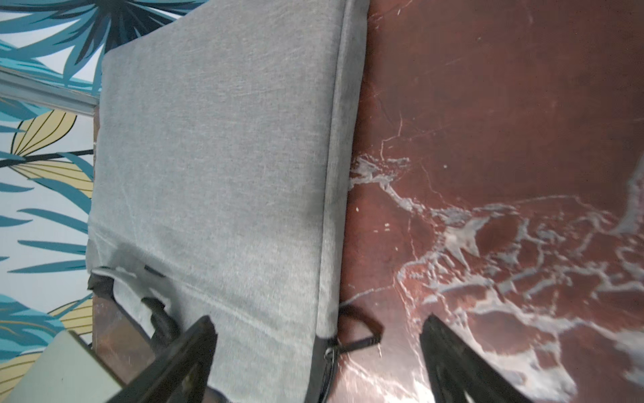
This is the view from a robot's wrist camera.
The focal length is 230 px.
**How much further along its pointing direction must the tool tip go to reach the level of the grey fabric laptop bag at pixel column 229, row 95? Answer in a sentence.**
I'd say 0.126 meters.

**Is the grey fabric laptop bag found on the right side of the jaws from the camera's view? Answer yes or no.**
No

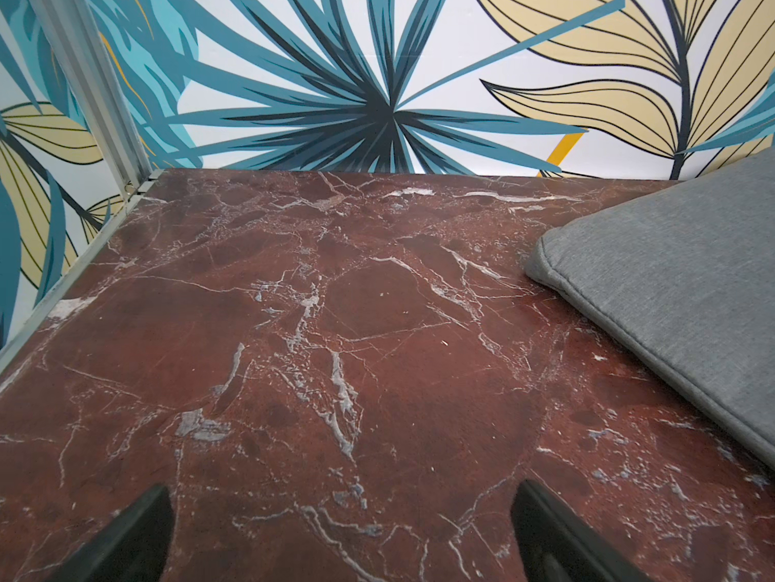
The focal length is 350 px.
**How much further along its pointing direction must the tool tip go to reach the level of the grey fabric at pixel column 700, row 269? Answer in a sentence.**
I'd say 0.151 meters.

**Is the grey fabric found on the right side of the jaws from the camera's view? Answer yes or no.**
Yes

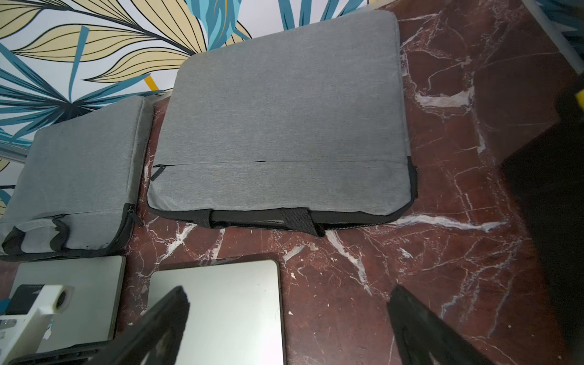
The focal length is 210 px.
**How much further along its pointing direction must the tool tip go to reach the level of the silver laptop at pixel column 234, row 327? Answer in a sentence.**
I'd say 0.094 meters.

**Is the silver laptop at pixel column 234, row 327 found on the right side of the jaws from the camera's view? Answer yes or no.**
No

